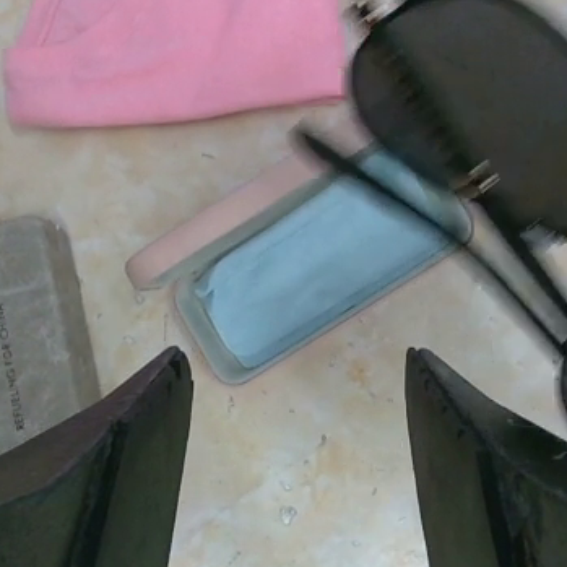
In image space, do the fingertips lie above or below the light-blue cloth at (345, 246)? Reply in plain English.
The fingertips appear below the light-blue cloth at (345, 246) in the photo.
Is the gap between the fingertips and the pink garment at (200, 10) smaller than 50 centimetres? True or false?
True.
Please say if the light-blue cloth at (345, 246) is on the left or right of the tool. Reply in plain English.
I'm going with right.
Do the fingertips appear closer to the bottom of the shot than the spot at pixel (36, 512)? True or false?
False.
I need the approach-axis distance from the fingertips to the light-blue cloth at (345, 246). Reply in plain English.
About 16.4 centimetres, forward only.
